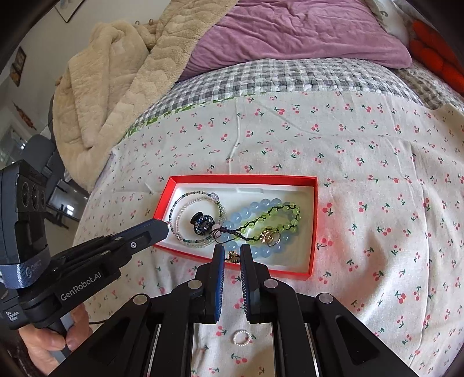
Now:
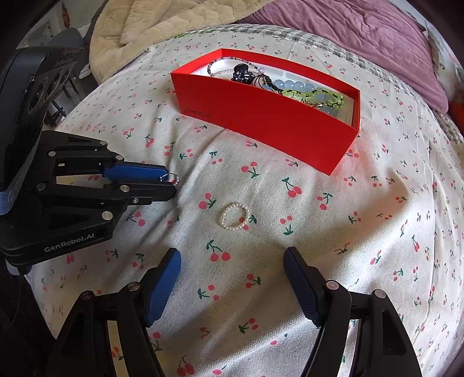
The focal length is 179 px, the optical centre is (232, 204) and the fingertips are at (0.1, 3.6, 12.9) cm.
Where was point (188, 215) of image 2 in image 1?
[212, 342]
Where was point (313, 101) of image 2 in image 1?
[271, 225]
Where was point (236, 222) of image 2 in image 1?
[244, 340]
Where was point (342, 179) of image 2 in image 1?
[317, 279]
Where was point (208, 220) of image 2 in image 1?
[226, 342]
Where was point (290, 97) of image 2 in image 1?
[248, 235]
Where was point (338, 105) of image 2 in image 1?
[295, 226]
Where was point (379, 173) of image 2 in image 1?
[355, 253]
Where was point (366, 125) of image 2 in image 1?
[337, 189]
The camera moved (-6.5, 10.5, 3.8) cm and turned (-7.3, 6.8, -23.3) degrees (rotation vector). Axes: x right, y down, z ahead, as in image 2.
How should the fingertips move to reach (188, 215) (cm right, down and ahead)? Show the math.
Match in image 1: (212, 342)
Lens distortion: too large to triangulate
Depth ≈ 13.3 cm
Right of the camera = (x - centre x) × depth / focal length = (188 - 232) × 13.3 / 179 = -3.3 cm
Down from the camera = (y - centre y) × depth / focal length = (215 - 204) × 13.3 / 179 = 0.8 cm
From the fingertips = (right, down, depth) - fingertips = (-3.3, 0.8, 13.3) - (0.1, 3.6, 12.9) = (-3.4, -2.8, 0.4) cm
Would the fingertips close on that exact spot? no
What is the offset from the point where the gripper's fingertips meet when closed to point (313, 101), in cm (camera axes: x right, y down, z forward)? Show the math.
Match in image 1: (271, 225)
Lens distortion: too large to triangulate
Depth ≈ 13.5 cm
Right of the camera ≈ 7.5 cm
Down from the camera ≈ -9.6 cm
From the fingertips = (right, down, depth) - fingertips = (7.5, -9.6, 13.5) - (0.1, 3.6, 12.9) = (7.4, -13.2, 0.6) cm
Would the fingertips close on that exact spot? no
